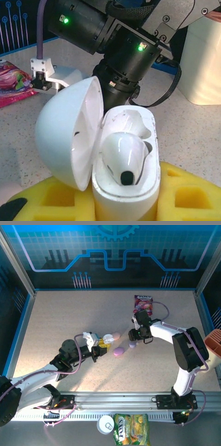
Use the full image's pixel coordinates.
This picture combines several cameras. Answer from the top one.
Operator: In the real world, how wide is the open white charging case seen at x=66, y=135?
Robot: ~4.2 cm
